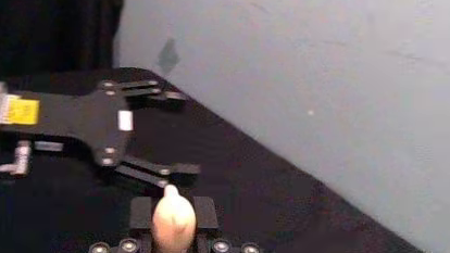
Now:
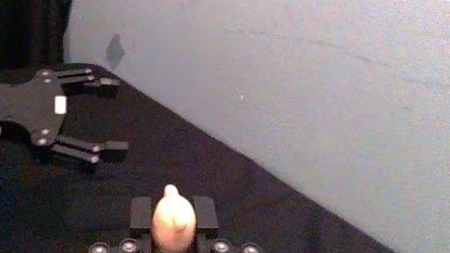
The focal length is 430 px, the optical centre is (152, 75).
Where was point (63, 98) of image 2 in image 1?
[128, 113]
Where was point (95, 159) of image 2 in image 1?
[163, 183]
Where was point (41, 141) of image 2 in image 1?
[106, 161]
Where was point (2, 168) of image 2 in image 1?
[56, 178]
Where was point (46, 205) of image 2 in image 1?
[101, 221]
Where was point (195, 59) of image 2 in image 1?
[257, 67]
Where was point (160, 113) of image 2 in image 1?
[217, 123]
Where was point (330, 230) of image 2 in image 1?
out of view
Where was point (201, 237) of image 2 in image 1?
on the gripper
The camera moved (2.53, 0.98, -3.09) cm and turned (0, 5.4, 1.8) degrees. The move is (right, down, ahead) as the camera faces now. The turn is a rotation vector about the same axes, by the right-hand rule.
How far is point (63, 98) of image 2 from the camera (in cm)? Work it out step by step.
Same point in image 1: (128, 113)
Lens distortion: small
Corrected for the turn = (128, 113) rotated by (0, -5.4, -1.8) degrees = (88, 115)
Shift in x = 88 - 63 = 25 px
Pixels from centre = 88 - 152 = -64 px
Depth = (focal length × move right - pixels from centre × move ahead) / shift = (430 × 2.53 - (-64) × (-3.09)) / 25 = (1087.9 - 197.76) / 25 = 890.14 / 25 = 35.6 cm
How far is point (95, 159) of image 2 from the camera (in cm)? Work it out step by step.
Same point in image 1: (163, 183)
Lens distortion: small
Corrected for the turn = (163, 183) rotated by (0, -5.4, -1.8) degrees = (126, 183)
Shift in x = 126 - 95 = 31 px
Pixels from centre = 126 - 152 = -26 px
Depth = (focal length × move right - pixels from centre × move ahead) / shift = (430 × 2.53 - (-26) × (-3.09)) / 31 = (1087.9 - 80.34) / 31 = 1007.56 / 31 = 32.5 cm
